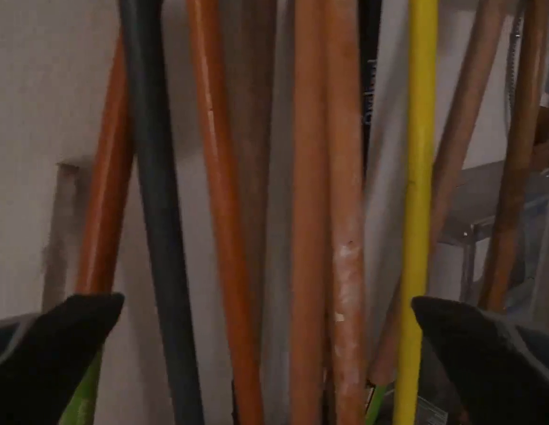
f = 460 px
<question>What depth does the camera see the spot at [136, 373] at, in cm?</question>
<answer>56.5cm</answer>
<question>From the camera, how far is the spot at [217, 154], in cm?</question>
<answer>32.9cm</answer>
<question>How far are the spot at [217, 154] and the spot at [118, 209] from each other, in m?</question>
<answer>0.108m</answer>
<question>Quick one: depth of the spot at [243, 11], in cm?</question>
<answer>37.6cm</answer>
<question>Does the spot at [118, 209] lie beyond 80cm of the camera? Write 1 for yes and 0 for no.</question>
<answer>0</answer>
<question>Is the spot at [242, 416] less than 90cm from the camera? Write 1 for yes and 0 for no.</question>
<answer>1</answer>
